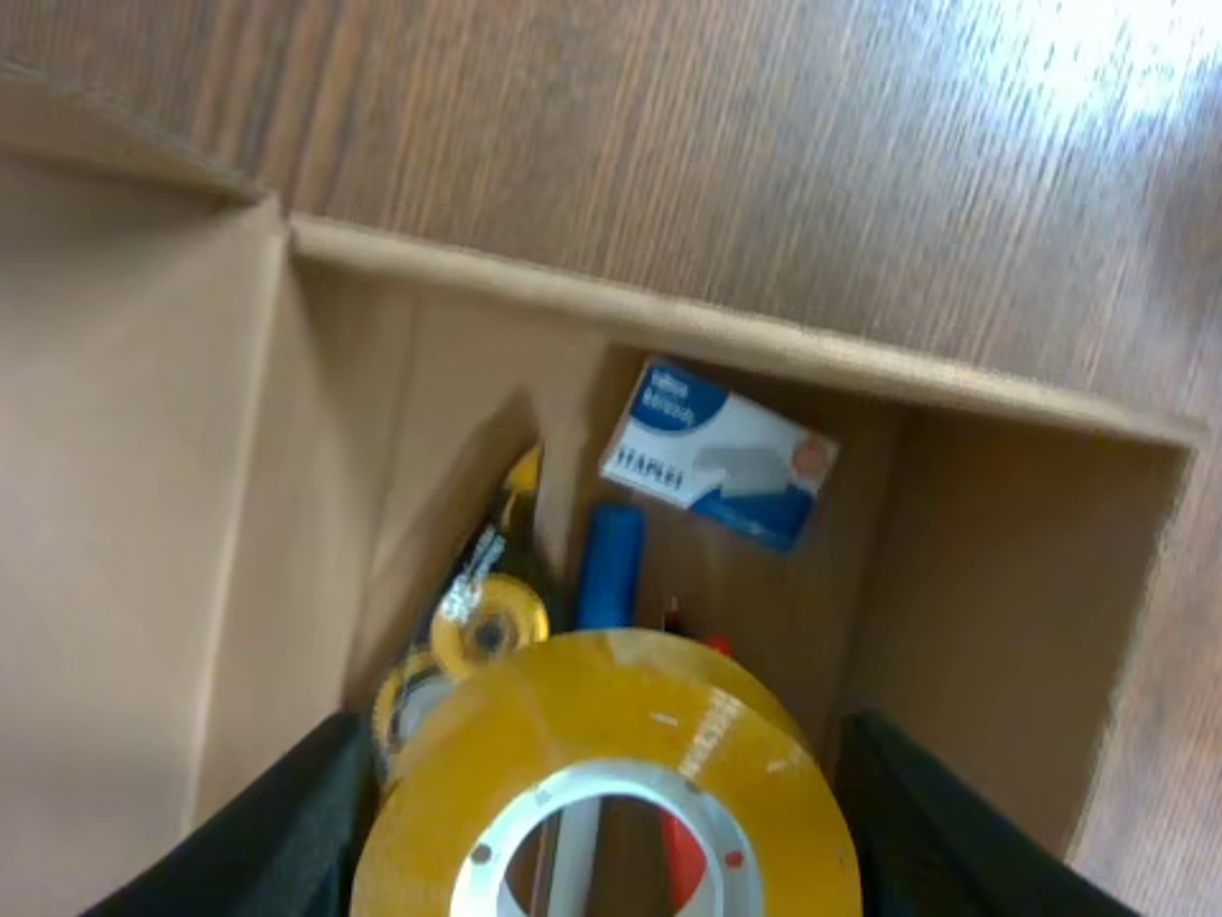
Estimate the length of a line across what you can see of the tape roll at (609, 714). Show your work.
Actual span ≈ 4.0 cm
Edge pixels: (398, 773), (818, 773)
Span in the image = 818 - 398 = 420 px
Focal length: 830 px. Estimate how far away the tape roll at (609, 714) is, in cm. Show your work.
Distance = focal length · actual span / span in the image = 830 · 4.0 / 420 = 7.9 cm
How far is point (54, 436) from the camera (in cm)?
11.5
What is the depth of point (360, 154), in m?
0.200
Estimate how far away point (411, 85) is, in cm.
19.9
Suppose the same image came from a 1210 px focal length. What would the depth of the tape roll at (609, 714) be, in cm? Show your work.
Distance = focal length · actual span / span in the image = 1210 · 4.0 / 420 = 11.5 cm
